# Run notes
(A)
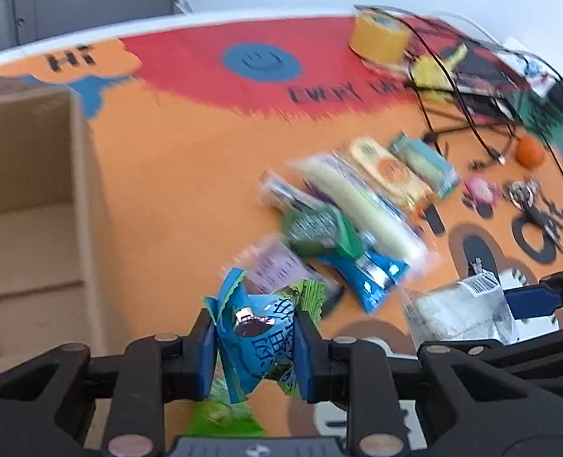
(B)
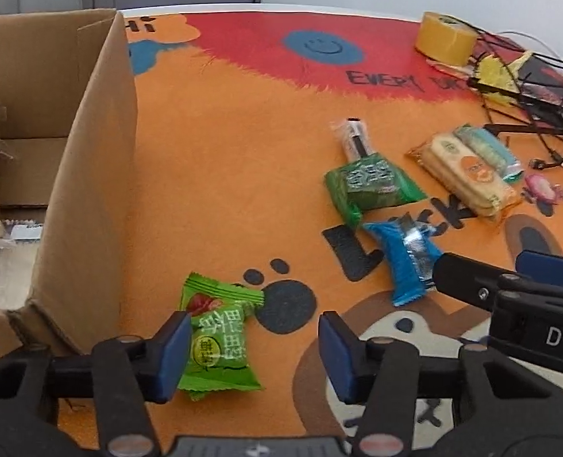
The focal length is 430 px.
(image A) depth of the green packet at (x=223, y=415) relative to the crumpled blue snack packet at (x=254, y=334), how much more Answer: about 75 millimetres
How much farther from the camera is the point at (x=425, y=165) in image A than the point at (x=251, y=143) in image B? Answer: 71 millimetres
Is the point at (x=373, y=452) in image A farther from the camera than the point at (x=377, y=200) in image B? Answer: no
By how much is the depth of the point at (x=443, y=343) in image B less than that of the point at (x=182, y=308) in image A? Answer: 35 millimetres
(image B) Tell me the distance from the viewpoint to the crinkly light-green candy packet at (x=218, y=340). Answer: about 182 millimetres
